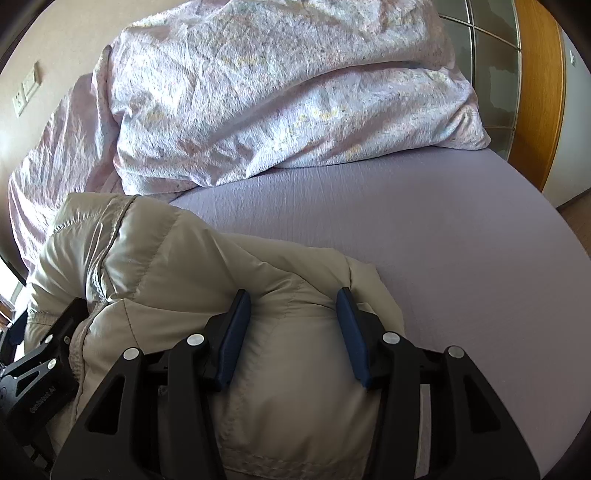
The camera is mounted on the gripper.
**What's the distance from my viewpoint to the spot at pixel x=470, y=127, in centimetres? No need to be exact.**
Close to 21 cm.

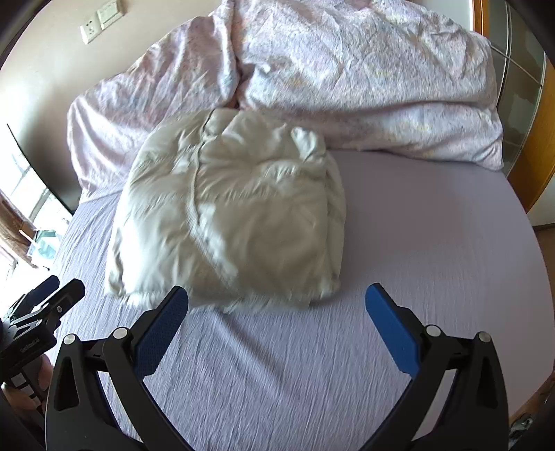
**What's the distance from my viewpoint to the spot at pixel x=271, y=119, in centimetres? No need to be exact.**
Close to 24 cm.

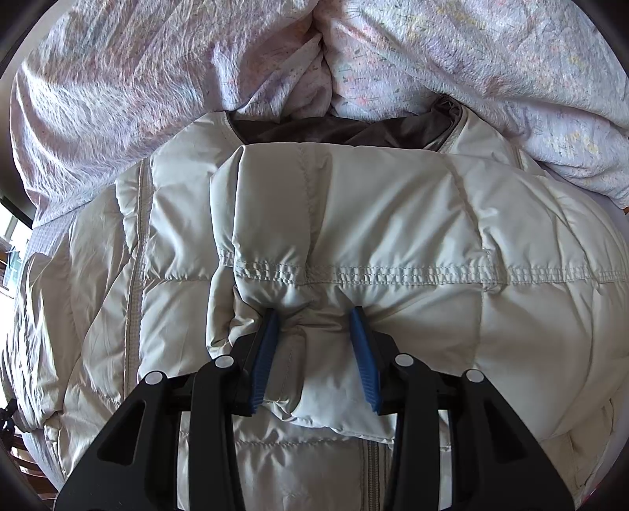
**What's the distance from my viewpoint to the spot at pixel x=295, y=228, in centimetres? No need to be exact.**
Close to 11 cm.

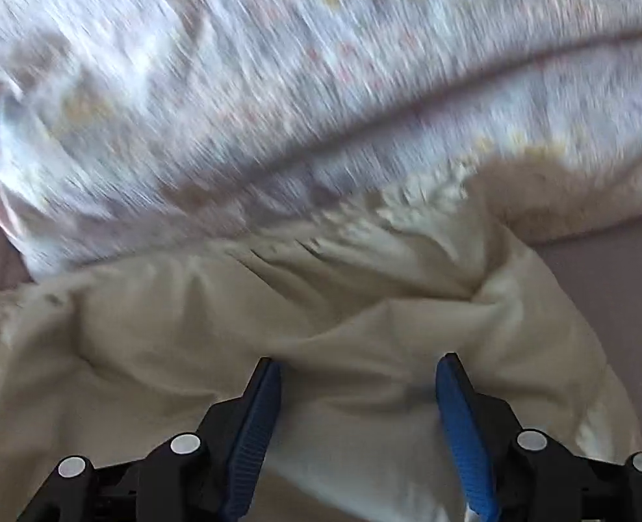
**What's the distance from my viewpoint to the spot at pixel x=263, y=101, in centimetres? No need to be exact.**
Close to 18 cm.

